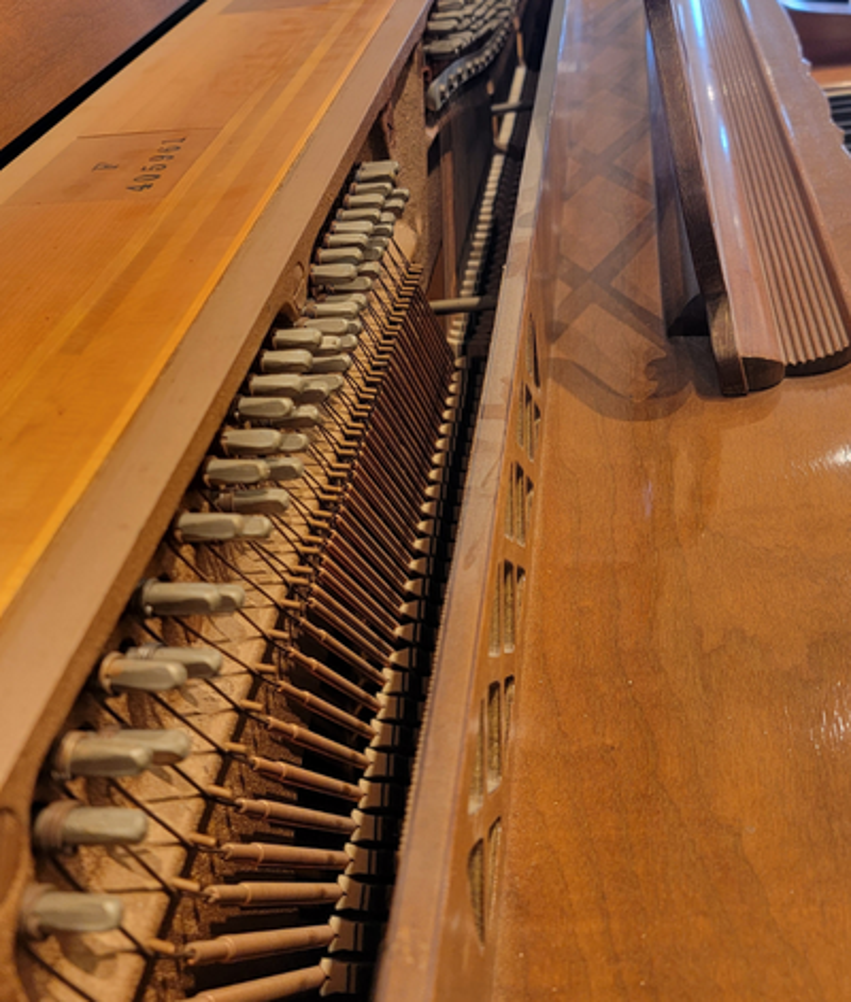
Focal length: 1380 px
1. Estimate depth: the tuning pin at pixel <86, 826>.
about 391 mm
2. Distance from camera to point <569, 796>: does it exceed 350 mm? True or false?
true
3. is point <260, 201> further away than 1000 mm from cam
True or false?
false
4. What is the distance between the camera and point <218, 358>?
about 489 mm
5. How far does the camera sit from point <77, 545>?
about 426 mm
6. Estimate how far the tuning pin at pixel <86, 826> lies from point <218, 358> in the physical scene.
about 174 mm
